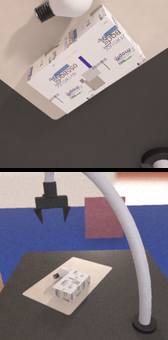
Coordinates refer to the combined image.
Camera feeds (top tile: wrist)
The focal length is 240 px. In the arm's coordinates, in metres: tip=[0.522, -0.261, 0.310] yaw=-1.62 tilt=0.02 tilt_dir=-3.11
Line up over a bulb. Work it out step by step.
Bulb: pixel (62, 8)
Spot straight below the gripper: (55, 5)
Offset right in the image ≈ 0.009 m
Offset up in the image ≈ -0.003 m
Image right, in the arm's axes = (cos(yaw), sin(yaw)) = (cos(-1.62), sin(-1.62)) = (-0.049, -0.999)
Image up, in the arm's axes = (-sin(yaw), cos(yaw)) = (0.999, -0.049)
Move = offset right · image right + offset up · image up = 0.009 · (-0.049, -0.999) + (-0.003) · (0.999, -0.049) = (-0.003, -0.009) m
Target = tip + move = (0.522, -0.261) + (-0.003, -0.009) = (0.519, -0.270) m
Distance to move = √((-0.003)² + (-0.009)²) = 0.009 m
Already lined up (within 0.02 m)? 0.009 < 0.02, so yes
